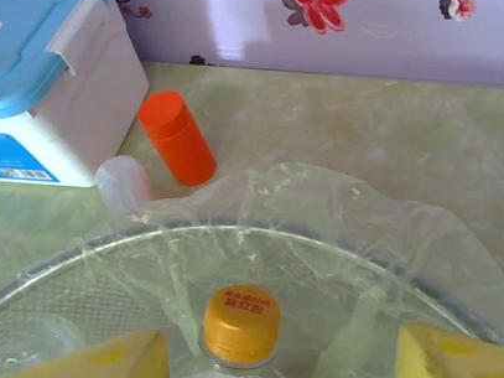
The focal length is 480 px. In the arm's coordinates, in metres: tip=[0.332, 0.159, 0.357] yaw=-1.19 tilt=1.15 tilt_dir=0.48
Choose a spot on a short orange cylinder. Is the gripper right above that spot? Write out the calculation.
Short orange cylinder: pixel (171, 128)
Spot straight below the gripper: below the image
Offset right in the image ≈ -0.159 m
Offset up in the image ≈ 0.313 m
Image right, in the arm's axes = (cos(yaw), sin(yaw)) = (cos(-1.19), sin(-1.19)) = (0.372, -0.928)
Image up, in the arm's axes = (-sin(yaw), cos(yaw)) = (0.928, 0.372)
Move = offset right × image right + offset up × image up = -0.159 × (0.372, -0.928) + 0.313 × (0.928, 0.372) = (0.231, 0.264) m
New position = tip + move = (0.332, 0.159) + (0.231, 0.264) = (0.563, 0.423) m
Distance to move = √(0.231² + 0.264²) = 0.351 m
Lined up (within 0.02 m)? 0.351 ≥ 0.02, so no
